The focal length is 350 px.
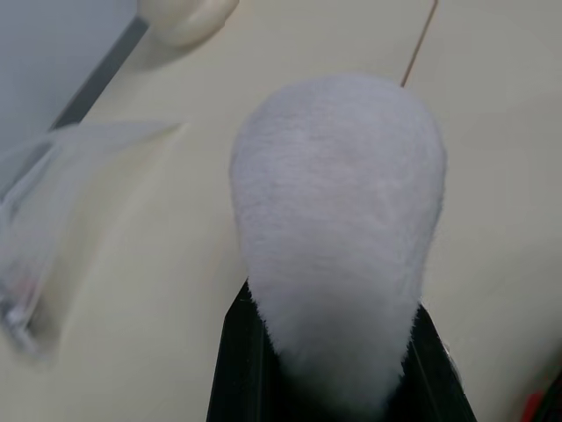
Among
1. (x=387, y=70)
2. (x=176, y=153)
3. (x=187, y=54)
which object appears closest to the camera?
(x=387, y=70)

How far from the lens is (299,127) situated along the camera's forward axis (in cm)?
6.6

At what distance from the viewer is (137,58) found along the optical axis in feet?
1.427

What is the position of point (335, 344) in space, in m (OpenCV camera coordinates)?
(0.009, 0.021, 0.057)

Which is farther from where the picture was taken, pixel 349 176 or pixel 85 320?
pixel 85 320

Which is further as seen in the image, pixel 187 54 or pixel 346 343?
pixel 187 54

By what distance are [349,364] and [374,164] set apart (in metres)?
0.033

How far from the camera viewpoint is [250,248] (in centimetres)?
6.2

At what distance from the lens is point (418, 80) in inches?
7.34

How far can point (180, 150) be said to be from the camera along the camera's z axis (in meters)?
0.275

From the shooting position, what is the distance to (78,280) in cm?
25.7

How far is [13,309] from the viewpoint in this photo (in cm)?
24.0

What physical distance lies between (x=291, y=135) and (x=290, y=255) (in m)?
0.022

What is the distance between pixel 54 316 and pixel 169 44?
27.0 centimetres

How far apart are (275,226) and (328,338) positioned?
0.067 ft

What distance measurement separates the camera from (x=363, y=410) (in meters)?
0.059

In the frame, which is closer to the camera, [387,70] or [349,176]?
[349,176]

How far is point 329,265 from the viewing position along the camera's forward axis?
2.16 inches

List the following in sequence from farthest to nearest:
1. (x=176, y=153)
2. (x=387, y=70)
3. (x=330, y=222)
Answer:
(x=176, y=153)
(x=387, y=70)
(x=330, y=222)

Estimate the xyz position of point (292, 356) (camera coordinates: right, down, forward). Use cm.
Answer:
(0.2, 2.4, 5.9)

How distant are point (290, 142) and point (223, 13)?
1.150ft

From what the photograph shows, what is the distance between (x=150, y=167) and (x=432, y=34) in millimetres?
224

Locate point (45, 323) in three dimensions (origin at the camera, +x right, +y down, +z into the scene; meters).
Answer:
(-0.167, 0.078, 0.242)
